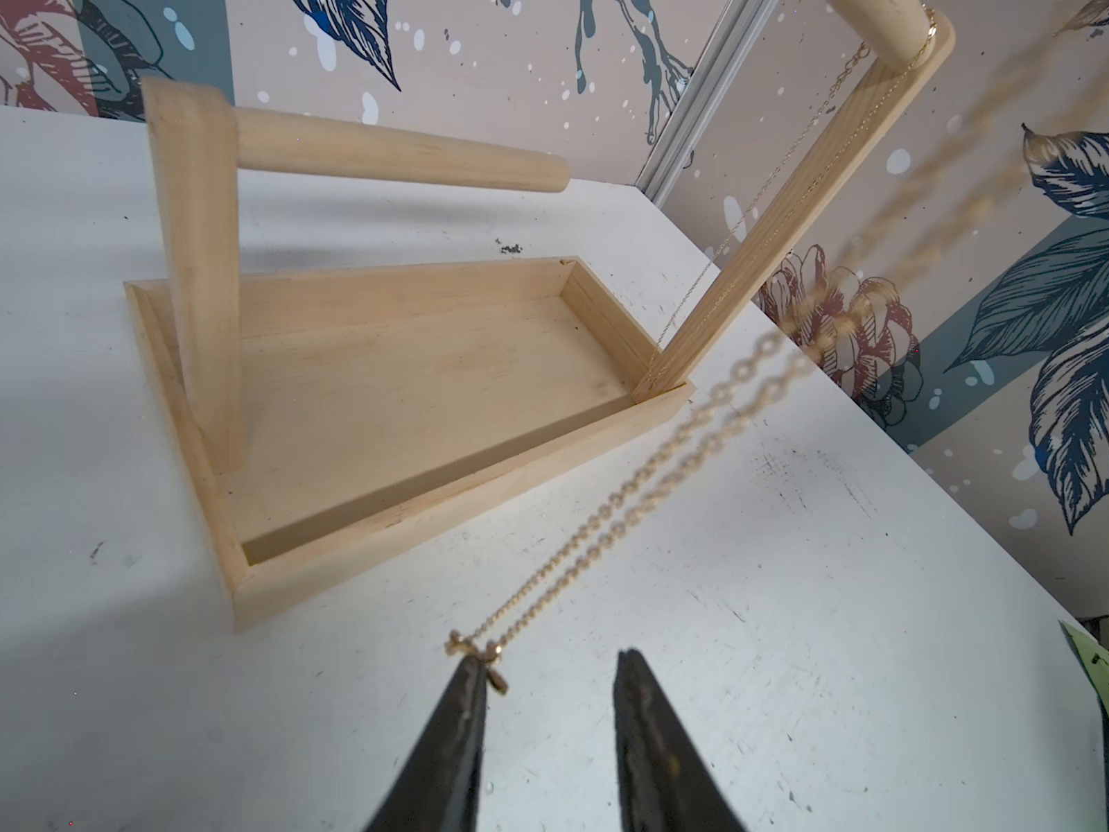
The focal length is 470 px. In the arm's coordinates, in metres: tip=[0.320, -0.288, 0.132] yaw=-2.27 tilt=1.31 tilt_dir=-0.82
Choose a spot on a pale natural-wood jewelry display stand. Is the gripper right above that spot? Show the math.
Pale natural-wood jewelry display stand: at (374, 400)
Where the gripper would land: (417, 789)
Error right in the image ≈ -0.060 m
Error up in the image ≈ 0.163 m
Image right, in the arm's axes = (cos(yaw), sin(yaw)) = (cos(-2.27), sin(-2.27)) = (-0.644, -0.765)
Image up, in the arm's axes = (-sin(yaw), cos(yaw)) = (0.765, -0.644)
Move = error right × image right + error up × image up = -0.060 × (-0.644, -0.765) + 0.163 × (0.765, -0.644) = (0.163, -0.059) m
New position = tip + move = (0.320, -0.288) + (0.163, -0.059) = (0.483, -0.347) m
Length of the move = √(0.163² + (-0.059)²) = 0.173 m
Lined up (within 0.02 m)? 0.173 ≥ 0.02, so no
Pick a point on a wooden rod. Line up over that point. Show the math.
Wooden rod: at (286, 143)
Where the gripper would land: (417, 789)
Error right in the image ≈ -0.092 m
Error up in the image ≈ 0.107 m
Image right, in the arm's axes = (cos(yaw), sin(yaw)) = (cos(-2.27), sin(-2.27)) = (-0.644, -0.765)
Image up, in the arm's axes = (-sin(yaw), cos(yaw)) = (0.765, -0.644)
Move = error right × image right + error up × image up = -0.092 × (-0.644, -0.765) + 0.107 × (0.765, -0.644) = (0.141, 0.001) m
New position = tip + move = (0.320, -0.288) + (0.141, 0.001) = (0.461, -0.287) m
Length of the move = √(0.141² + 0.001²) = 0.141 m
Lined up before moving (within 0.02 m)? 0.141 ≥ 0.02, so no
